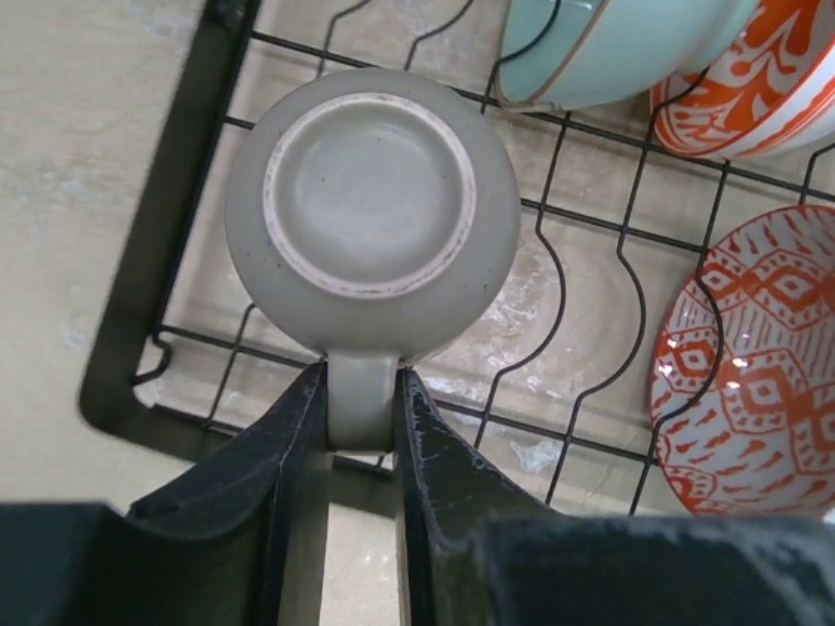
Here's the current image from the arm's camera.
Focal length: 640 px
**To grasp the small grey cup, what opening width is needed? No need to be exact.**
The small grey cup is approximately 56 millimetres in width.

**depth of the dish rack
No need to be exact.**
The camera sees the dish rack at a depth of 242 millimetres.

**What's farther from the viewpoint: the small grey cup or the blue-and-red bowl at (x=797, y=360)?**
Of the small grey cup and the blue-and-red bowl at (x=797, y=360), the one farther from the camera is the blue-and-red bowl.

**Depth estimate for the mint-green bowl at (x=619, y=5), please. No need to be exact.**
The mint-green bowl at (x=619, y=5) sits 181 millimetres from the camera.

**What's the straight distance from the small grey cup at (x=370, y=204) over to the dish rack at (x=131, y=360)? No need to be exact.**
The straight-line distance between the small grey cup and the dish rack is 164 millimetres.

